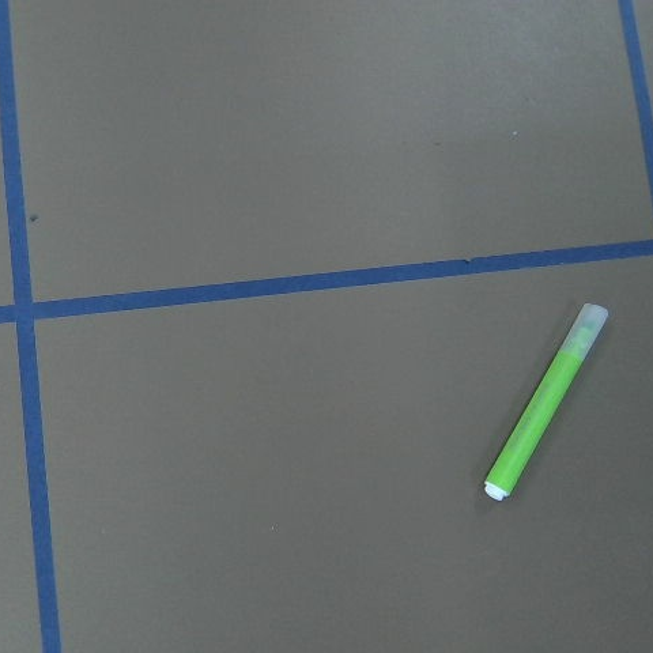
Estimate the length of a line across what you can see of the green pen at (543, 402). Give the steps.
True size: about 13.4 cm
Opposite edges: (492, 496), (596, 307)
Size in pixels = sqrt((596 - 492)^2 + (496 - 307)^2) = 216 px
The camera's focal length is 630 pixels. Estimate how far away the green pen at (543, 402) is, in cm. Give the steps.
Depth = focal length * true size / size in pixels = 630 * 13.4 / 216 = 39.1 cm
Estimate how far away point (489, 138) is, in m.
0.406
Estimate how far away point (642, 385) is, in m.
0.399
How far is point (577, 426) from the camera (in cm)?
39.3
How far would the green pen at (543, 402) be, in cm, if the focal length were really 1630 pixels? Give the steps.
Depth = focal length * true size / size in pixels = 1630 * 13.4 / 216 = 101.1 cm
